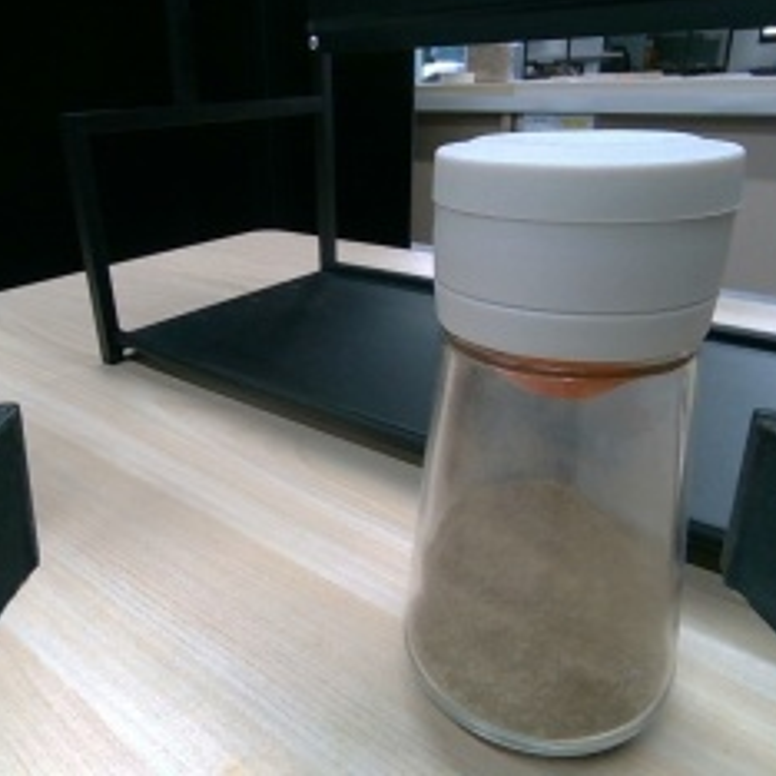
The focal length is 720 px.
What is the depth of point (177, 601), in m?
0.227
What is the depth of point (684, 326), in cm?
13.9
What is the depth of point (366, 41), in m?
0.452
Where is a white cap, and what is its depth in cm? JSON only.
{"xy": [585, 213], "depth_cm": 12.9}
